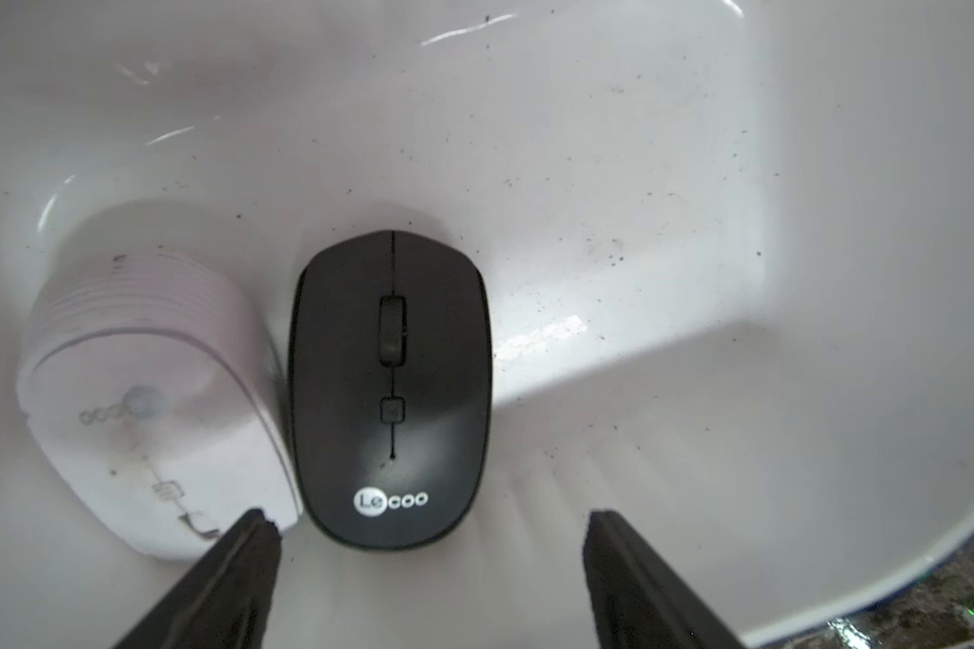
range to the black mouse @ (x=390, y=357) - 5 inches.
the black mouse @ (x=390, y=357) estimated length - 3 inches.
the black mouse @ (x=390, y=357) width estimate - 2 inches.
